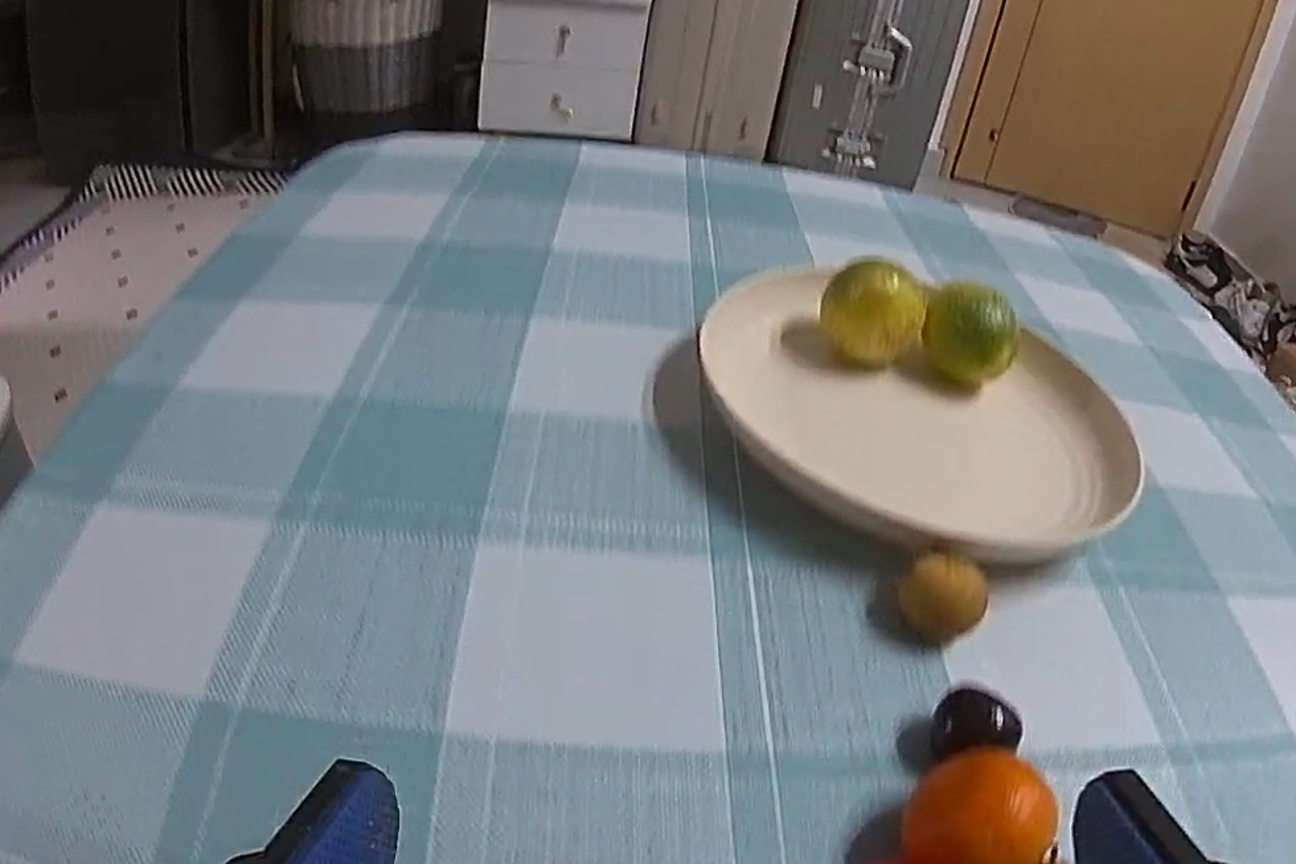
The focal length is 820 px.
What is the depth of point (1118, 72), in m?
2.29
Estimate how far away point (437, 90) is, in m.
1.72
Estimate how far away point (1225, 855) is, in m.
0.24
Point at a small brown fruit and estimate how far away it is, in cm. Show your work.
Pixel: (943, 597)
Opposite edges: (912, 628), (974, 565)
Size in pixels = sqrt((974 - 912)^2 + (628 - 565)^2) = 88 px
Actual size: about 3.2 cm
Depth = focal length * actual size / size in pixels = 820 * 3.2 / 88 = 29.8 cm
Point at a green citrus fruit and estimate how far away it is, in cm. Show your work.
Pixel: (870, 304)
Opposite edges: (835, 275), (907, 347)
Size in pixels = sqrt((907 - 835)^2 + (347 - 275)^2) = 102 px
Actual size: about 5.1 cm
Depth = focal length * actual size / size in pixels = 820 * 5.1 / 102 = 41.0 cm
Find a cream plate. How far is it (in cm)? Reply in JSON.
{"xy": [1032, 466], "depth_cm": 38.4}
